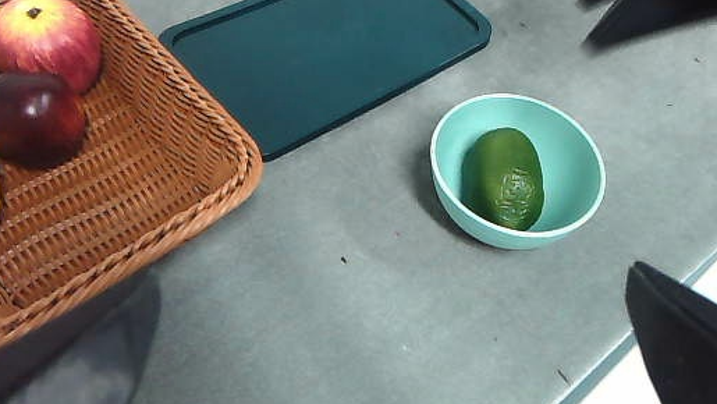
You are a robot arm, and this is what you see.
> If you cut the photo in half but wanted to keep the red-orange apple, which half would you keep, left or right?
left
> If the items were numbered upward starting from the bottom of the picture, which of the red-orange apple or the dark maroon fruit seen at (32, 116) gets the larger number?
the red-orange apple
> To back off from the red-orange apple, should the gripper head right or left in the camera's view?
right
